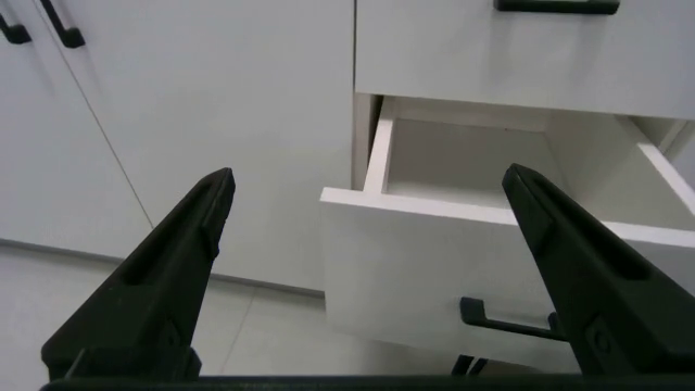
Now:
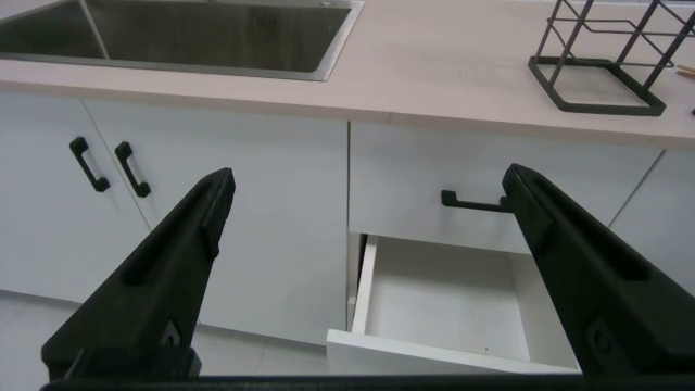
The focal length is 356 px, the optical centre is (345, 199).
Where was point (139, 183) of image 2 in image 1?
[67, 28]
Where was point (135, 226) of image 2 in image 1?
[75, 112]
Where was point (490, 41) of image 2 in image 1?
out of view
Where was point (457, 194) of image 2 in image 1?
[518, 0]
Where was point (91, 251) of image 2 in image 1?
[29, 161]
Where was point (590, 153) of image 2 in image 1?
out of view
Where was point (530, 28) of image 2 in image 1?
out of view
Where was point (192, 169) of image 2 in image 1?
out of view
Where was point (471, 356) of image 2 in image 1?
hidden
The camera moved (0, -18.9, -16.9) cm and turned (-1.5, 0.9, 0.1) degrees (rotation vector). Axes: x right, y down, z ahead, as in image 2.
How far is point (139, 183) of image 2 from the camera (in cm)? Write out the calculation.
In image 1: (67, 28)
Lens distortion: small
With the camera's turn undone = (67, 28) rotated by (1.5, -0.9, -0.1) degrees = (54, 15)
Shift in y = 15 - 183 = -168 px
Pixels from centre = 15 - 199 = -184 px
Depth = (focal length * move down - pixels from centre * move ahead) / shift = (356 * (-18.9) - (-184) * (-16.9)) / (-168) = (-6728.4 - 3109.6) / (-168) = -9838 / (-168) = 58.6 cm
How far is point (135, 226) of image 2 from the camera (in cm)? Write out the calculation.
In image 1: (75, 112)
Lens distortion: small
With the camera's turn undone = (75, 112) rotated by (1.5, -0.9, -0.1) degrees = (64, 101)
Shift in y = 101 - 226 = -125 px
Pixels from centre = 101 - 199 = -98 px
Depth = (focal length * move down - pixels from centre * move ahead) / shift = (356 * (-18.9) - (-98) * (-16.9)) / (-125) = (-6728.4 - 1656.2) / (-125) = -8384.6 / (-125) = 67.1 cm
